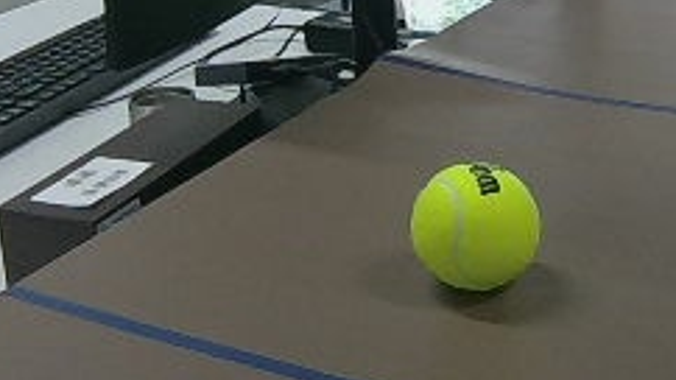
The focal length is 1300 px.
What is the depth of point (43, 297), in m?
0.695
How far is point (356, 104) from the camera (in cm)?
95.9
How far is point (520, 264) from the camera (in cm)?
68.5
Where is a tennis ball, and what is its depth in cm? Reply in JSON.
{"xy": [476, 222], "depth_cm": 67.1}
